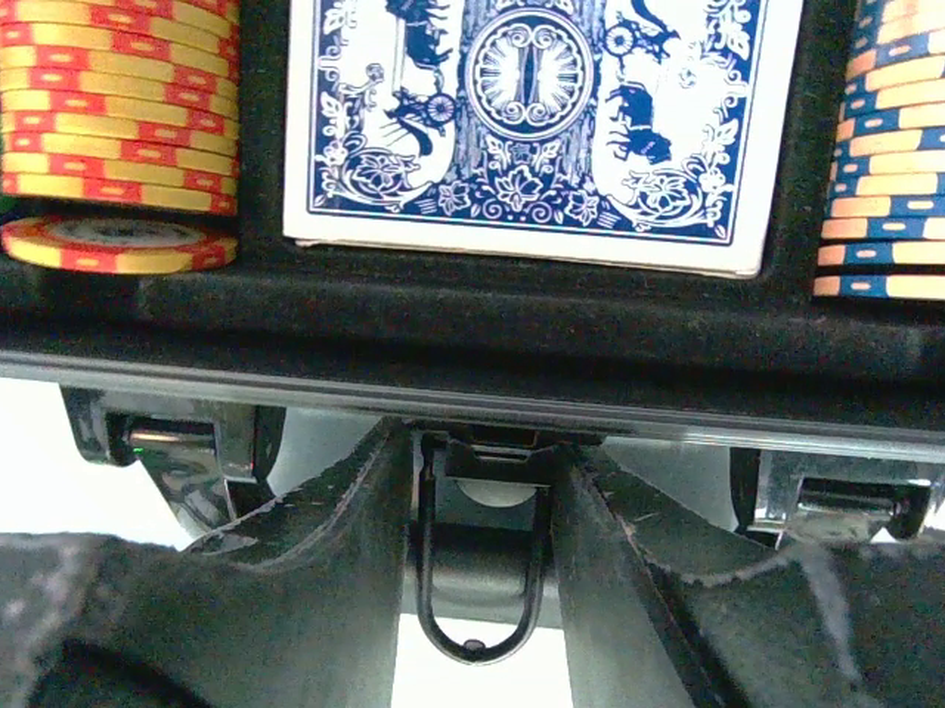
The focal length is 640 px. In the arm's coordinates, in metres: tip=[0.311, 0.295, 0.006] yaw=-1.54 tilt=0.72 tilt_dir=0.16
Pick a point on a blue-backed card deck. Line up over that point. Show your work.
Blue-backed card deck: pixel (542, 129)
Where the gripper would land: (478, 429)
Offset right in the image ~ 0.015 m
Offset up in the image ~ 0.063 m
Image right, in the arm's axes = (cos(yaw), sin(yaw)) = (cos(-1.54), sin(-1.54)) = (0.031, -1.000)
Image up, in the arm's axes = (-sin(yaw), cos(yaw)) = (1.000, 0.031)
Move = offset right * image right + offset up * image up = 0.015 * (0.031, -1.000) + 0.063 * (1.000, 0.031) = (0.063, -0.013) m
New position = tip + move = (0.311, 0.295) + (0.063, -0.013) = (0.374, 0.282) m
Distance to move = sqrt(0.063**2 + (-0.013)**2) = 0.064 m
Already lined up (within 0.02 m)? 0.064 >= 0.02, so no
